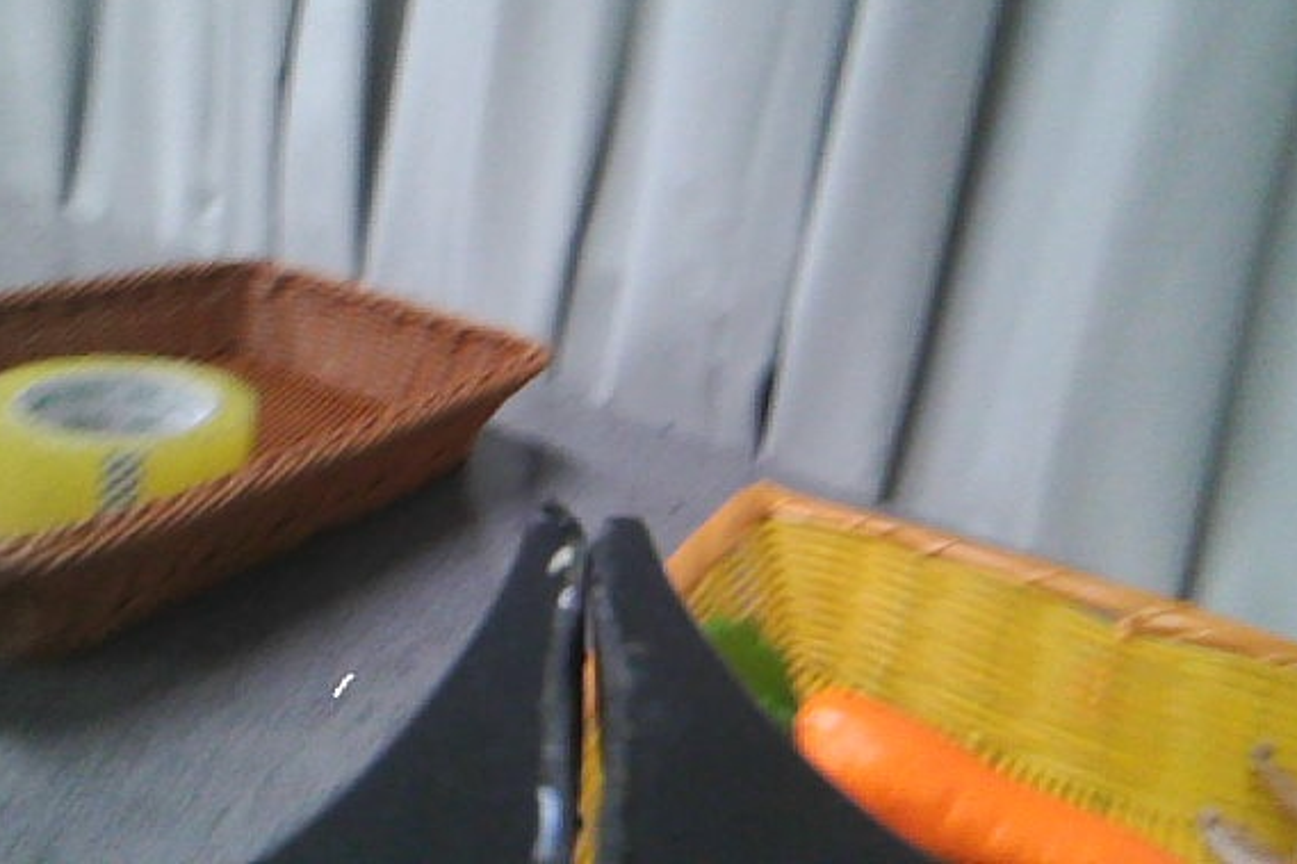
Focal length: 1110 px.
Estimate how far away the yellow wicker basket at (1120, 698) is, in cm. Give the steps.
True size ≈ 21.3 cm
Opposite edges: (679, 548), (1247, 753)
Size in pixels = sqrt((1247 - 679)^2 + (753 - 548)^2) = 604 px
Depth = focal length * true size / size in pixels = 1110 * 21.3 / 604 = 39.1 cm
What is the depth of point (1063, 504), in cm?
61.9
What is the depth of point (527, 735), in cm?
7.5
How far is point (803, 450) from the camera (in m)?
0.69
